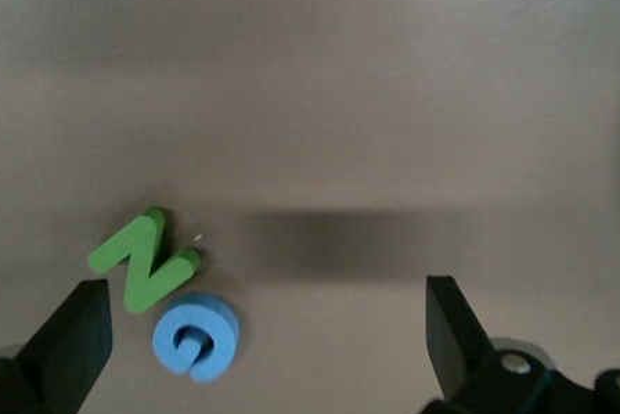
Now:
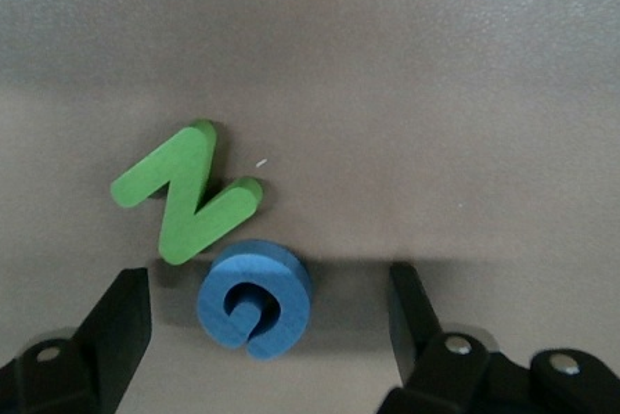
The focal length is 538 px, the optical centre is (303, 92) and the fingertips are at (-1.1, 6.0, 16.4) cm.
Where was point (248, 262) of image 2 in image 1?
[189, 310]
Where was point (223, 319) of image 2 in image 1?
[172, 351]
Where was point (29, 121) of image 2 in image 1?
[27, 207]
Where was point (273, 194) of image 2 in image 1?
[208, 259]
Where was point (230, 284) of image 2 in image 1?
[176, 326]
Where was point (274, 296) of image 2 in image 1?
[210, 334]
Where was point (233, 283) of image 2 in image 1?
[178, 325]
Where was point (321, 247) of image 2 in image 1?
[245, 296]
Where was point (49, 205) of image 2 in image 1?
[42, 269]
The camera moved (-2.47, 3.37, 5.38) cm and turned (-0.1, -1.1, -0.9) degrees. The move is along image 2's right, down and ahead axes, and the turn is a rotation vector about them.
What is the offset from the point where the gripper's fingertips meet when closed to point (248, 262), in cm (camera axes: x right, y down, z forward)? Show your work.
In image 1: (189, 310)
Lens distortion: small
Without the rotation = (189, 310) rotated by (0.1, 1.1, 0.9) degrees = (196, 306)
Parallax in x = 196 - 248 = -52 px
Pixels from centre = 196 - 303 = -107 px
Depth = (focal length × move right - pixels from centre × move ahead) / parallax = (538 × (-2.47) - (-107) × 5.38) / (-52) = (-1328.86 - (-575.66)) / (-52) = -753.2 / (-52) = 14.5 cm
Right of the camera = (x - centre x) × depth / focal length = (248 - 303) × 14.5 / 538 = -1.5 cm
Down from the camera = (y - centre y) × depth / focal length = (262 - 92) × 14.5 / 538 = 4.6 cm
Offset = (right, down, depth) - fingertips = (-1.5, 4.6, 14.5) - (-1.1, 6.0, 16.4) = (-0.4, -1.4, -1.9) cm
Would closing now pinch that exact spot? maybe
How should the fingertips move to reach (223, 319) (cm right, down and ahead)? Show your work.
In image 1: (172, 351)
Lens distortion: small
Without the rotation = (172, 351) rotated by (0.1, 1.1, 0.9) degrees = (179, 347)
Parallax in x = 179 - 223 = -44 px
Pixels from centre = 179 - 303 = -124 px
Depth = (focal length × move right - pixels from centre × move ahead) / parallax = (538 × (-2.47) - (-124) × 5.38) / (-44) = (-1328.86 - (-667.12)) / (-44) = -661.74 / (-44) = 15.0 cm
Right of the camera = (x - centre x) × depth / focal length = (223 - 303) × 15.0 / 538 = -2.2 cm
Down from the camera = (y - centre y) × depth / focal length = (319 - 92) × 15.0 / 538 = 6.3 cm
Offset = (right, down, depth) - fingertips = (-2.2, 6.3, 15.0) - (-1.1, 6.0, 16.4) = (-1.1, 0.3, -1.4) cm
Would closing now pinch that exact spot? yes
